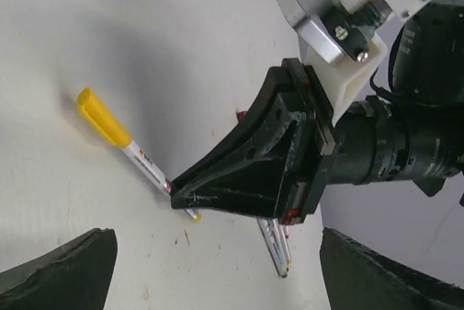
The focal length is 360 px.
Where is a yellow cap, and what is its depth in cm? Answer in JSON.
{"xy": [91, 107], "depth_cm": 20.7}
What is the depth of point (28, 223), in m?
0.186
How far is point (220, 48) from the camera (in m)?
0.411
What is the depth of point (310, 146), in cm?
22.0
